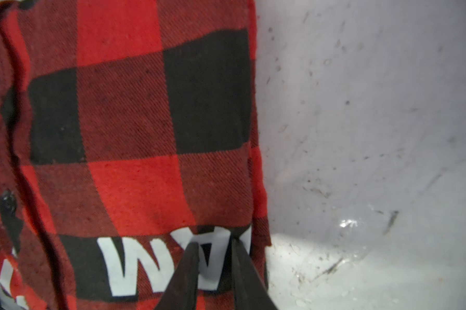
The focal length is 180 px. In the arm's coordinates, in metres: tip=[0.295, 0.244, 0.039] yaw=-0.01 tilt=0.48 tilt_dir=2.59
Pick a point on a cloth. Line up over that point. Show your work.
Cloth: at (115, 158)
Going straight down, the gripper lands at: (211, 251)
Gap right in the picture: about -0.044 m
Gap up in the picture: about 0.049 m
Picture right, in the arm's axes = (cos(yaw), sin(yaw)) = (cos(-0.01), sin(-0.01)) = (1.000, -0.010)
Picture up, in the arm's axes = (-sin(yaw), cos(yaw)) = (0.010, 1.000)
Move = gap right * picture right + gap up * picture up = -0.044 * (1.000, -0.010) + 0.049 * (0.010, 1.000) = (-0.044, 0.049) m
Goal = tip + move = (0.295, 0.244) + (-0.044, 0.049) = (0.251, 0.293) m
Length of the move = sqrt((-0.044)^2 + 0.049^2) = 0.066 m
Already lined up (within 0.02 m)? 0.066 >= 0.02, so no
